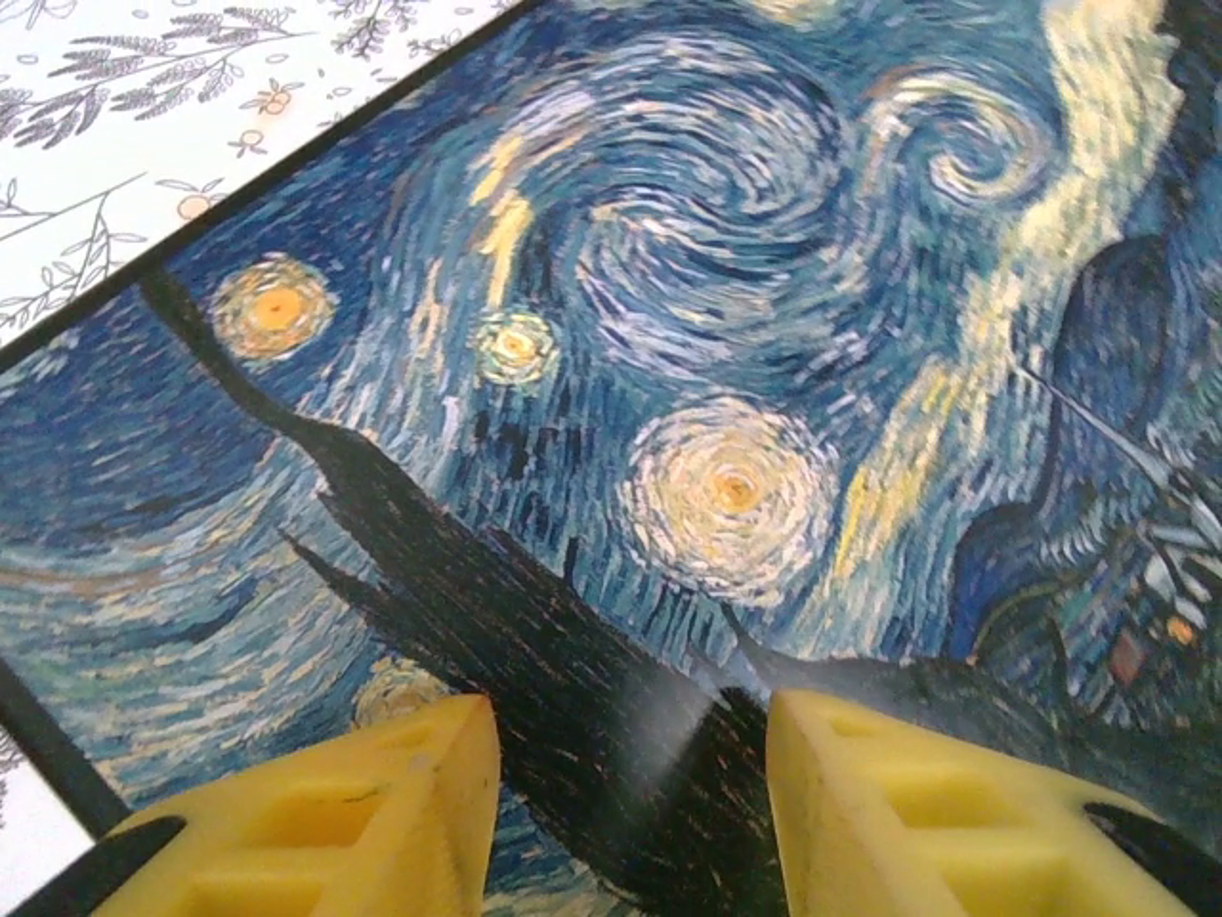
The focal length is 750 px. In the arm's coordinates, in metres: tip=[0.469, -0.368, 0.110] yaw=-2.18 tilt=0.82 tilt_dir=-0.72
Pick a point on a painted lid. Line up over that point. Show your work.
Painted lid: pixel (669, 383)
Where the gripper would land: (625, 732)
Error right in the image: about 0.006 m
Error up in the image: about 0.048 m
Image right, in the arm's axes = (cos(yaw), sin(yaw)) = (cos(-2.18), sin(-2.18)) = (-0.572, -0.820)
Image up, in the arm's axes = (-sin(yaw), cos(yaw)) = (0.820, -0.572)
Move = error right * image right + error up * image up = 0.006 * (-0.572, -0.820) + 0.048 * (0.820, -0.572) = (0.036, -0.032) m
Goal = tip + move = (0.469, -0.368) + (0.036, -0.032) = (0.505, -0.400) m
Length of the move = sqrt(0.036^2 + (-0.032)^2) = 0.048 m
Already lined up (within 0.02 m)? 0.048 >= 0.02, so no
